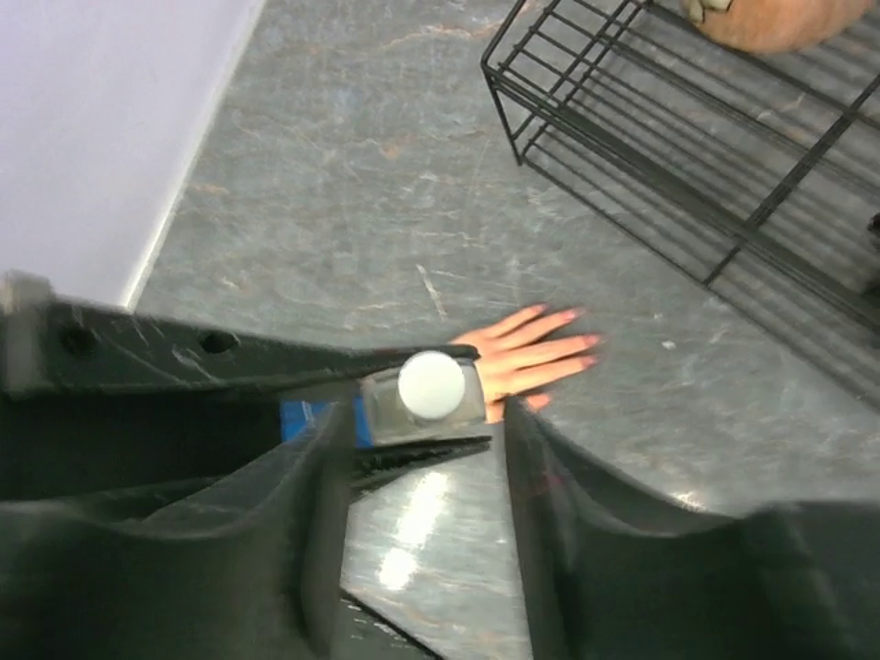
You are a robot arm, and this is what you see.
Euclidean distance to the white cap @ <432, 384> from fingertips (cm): 2.5
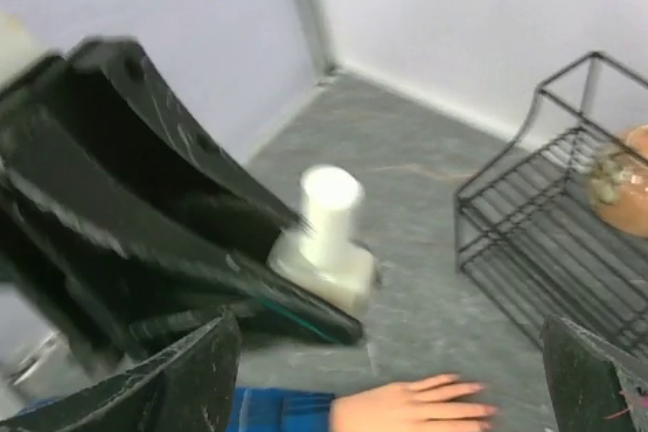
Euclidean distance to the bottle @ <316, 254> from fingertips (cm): 4.4
